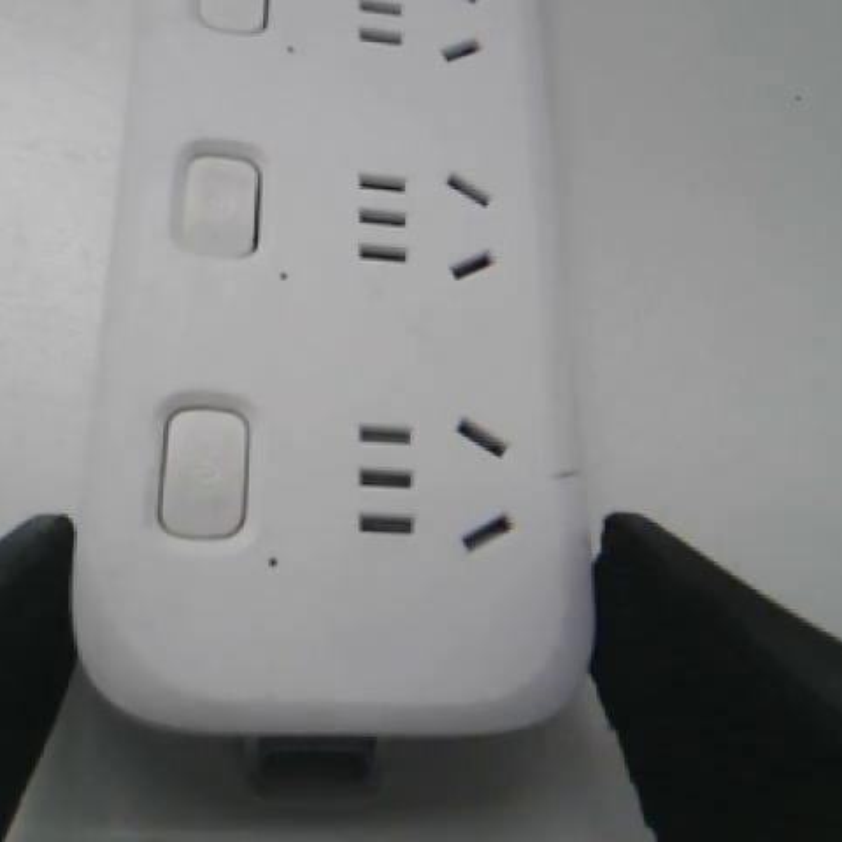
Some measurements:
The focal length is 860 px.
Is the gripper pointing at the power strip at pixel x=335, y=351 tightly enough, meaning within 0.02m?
no
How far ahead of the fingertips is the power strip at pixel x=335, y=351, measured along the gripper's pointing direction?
~0.018m
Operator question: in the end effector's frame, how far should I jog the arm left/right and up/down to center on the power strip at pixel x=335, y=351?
left by 0.001m, then up by 0.032m
